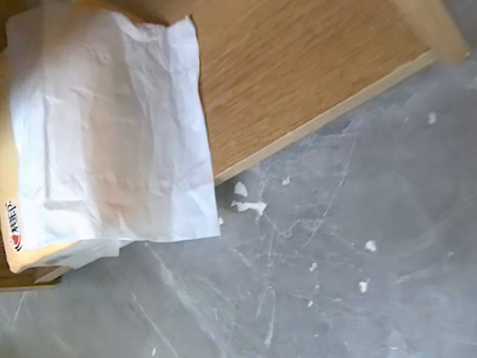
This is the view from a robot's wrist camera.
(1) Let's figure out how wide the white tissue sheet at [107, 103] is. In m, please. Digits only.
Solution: 0.097
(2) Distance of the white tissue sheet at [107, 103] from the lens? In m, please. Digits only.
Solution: 0.238
